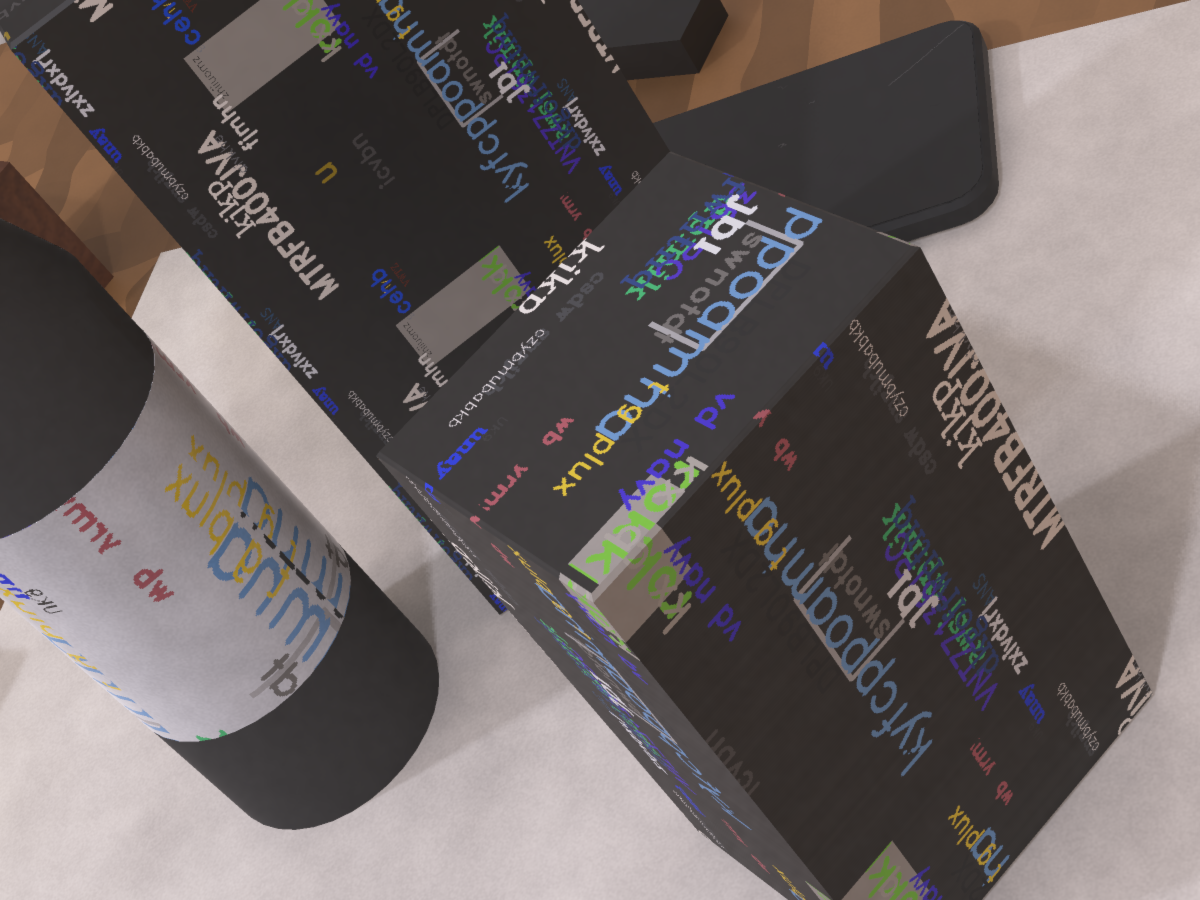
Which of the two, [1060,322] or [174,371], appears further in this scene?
[1060,322]

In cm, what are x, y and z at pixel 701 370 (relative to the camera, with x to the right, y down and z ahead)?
(1.6, -1.2, 31.8)

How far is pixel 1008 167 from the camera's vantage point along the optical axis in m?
0.512

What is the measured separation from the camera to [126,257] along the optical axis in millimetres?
690

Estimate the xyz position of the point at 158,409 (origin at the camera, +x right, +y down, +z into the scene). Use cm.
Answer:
(-8.9, -0.8, 41.5)

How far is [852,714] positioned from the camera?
0.344 metres

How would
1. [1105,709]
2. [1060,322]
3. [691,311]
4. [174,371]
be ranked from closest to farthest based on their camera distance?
[691,311] → [1105,709] → [174,371] → [1060,322]

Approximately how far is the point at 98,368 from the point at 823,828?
166 mm

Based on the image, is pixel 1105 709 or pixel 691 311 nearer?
pixel 691 311

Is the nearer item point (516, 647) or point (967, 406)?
point (967, 406)

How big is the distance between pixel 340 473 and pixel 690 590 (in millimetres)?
264

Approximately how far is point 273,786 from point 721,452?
0.665 ft

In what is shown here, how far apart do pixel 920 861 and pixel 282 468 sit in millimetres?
260

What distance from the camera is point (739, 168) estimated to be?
21.62 inches

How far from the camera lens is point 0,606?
1.959 feet

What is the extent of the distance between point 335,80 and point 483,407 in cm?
10.0

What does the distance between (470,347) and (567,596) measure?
0.149 meters

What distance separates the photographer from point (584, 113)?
0.434 meters

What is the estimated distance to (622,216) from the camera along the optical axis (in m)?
0.353

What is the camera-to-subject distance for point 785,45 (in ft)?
1.938

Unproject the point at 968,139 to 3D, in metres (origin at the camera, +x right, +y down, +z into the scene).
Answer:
(0.092, -0.077, 0.513)

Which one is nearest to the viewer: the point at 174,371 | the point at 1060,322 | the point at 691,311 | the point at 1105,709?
the point at 691,311

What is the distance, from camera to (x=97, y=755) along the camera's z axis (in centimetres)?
53.3
